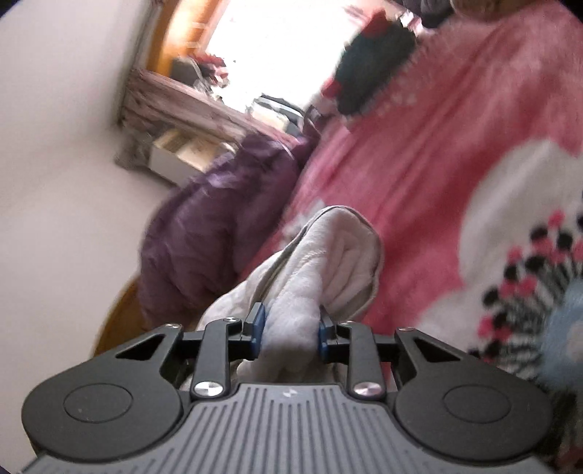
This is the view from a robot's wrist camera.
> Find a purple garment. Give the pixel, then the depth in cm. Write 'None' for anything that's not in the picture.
(x=204, y=225), 93.8cm
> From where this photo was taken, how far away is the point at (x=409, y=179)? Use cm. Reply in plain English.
Seen from the camera, the point at (x=409, y=179) lies at a depth of 22.2cm.
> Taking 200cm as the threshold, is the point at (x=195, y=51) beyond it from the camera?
yes
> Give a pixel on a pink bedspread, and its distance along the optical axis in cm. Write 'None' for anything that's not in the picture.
(x=419, y=164), 21.2cm
